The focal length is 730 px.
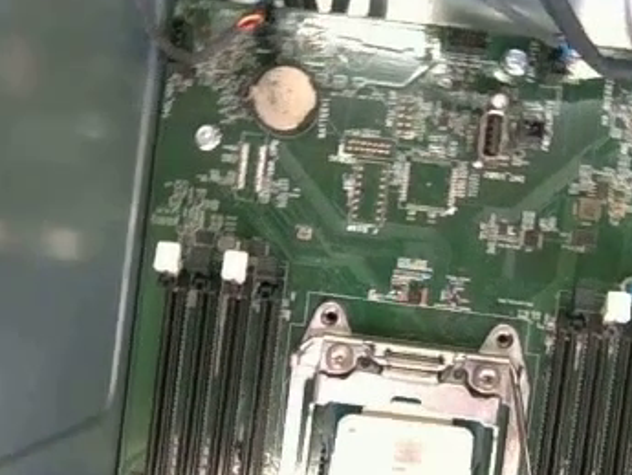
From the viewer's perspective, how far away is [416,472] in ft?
0.72

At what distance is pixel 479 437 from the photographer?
222mm

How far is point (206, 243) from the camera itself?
0.24m

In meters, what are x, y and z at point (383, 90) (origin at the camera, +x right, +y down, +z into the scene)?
(0.022, -0.046, 0.236)

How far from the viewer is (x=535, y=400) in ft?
0.73

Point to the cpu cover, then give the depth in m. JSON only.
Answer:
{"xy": [400, 380], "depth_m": 0.223}

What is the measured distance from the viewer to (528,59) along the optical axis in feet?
0.76

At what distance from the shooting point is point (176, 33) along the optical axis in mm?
235

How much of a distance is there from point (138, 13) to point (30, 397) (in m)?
0.11

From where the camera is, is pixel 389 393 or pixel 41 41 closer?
pixel 41 41

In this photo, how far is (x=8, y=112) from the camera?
0.499 ft

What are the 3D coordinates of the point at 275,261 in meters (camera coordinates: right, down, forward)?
(-0.012, 0.007, 0.218)

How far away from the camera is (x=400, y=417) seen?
221 millimetres

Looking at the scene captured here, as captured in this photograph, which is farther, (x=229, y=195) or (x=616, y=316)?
(x=229, y=195)

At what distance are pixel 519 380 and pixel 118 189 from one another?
0.14m

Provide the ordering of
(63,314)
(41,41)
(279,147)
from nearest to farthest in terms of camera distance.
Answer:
(41,41) < (63,314) < (279,147)

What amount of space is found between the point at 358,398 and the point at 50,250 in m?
0.10

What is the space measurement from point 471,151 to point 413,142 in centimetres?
1.9
